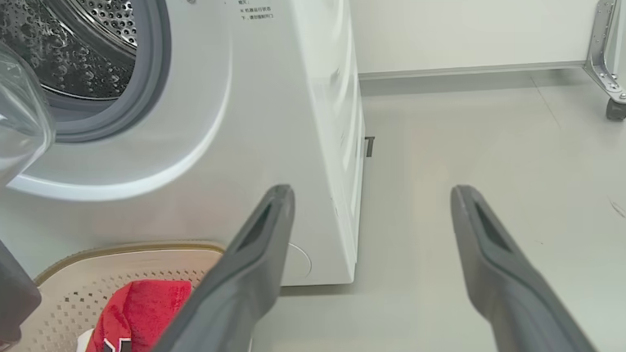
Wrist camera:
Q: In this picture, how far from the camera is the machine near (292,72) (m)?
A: about 0.396 m
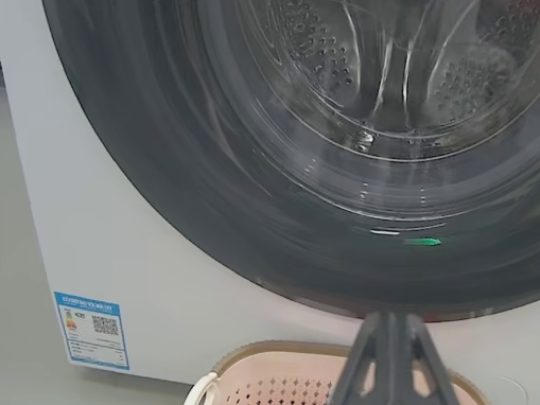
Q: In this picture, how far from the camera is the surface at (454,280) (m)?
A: about 0.423 m
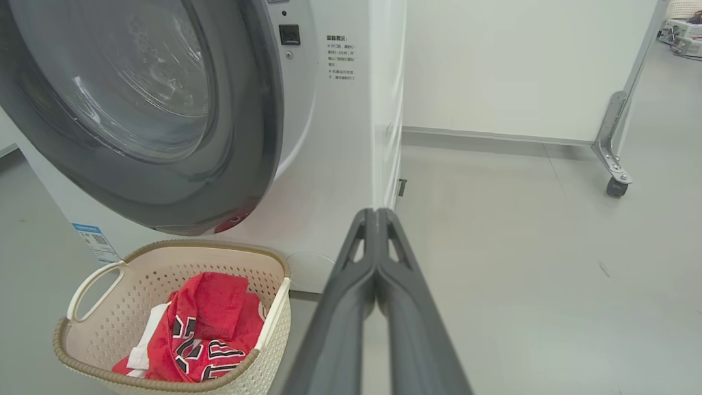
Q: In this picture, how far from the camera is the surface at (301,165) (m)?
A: about 0.445 m
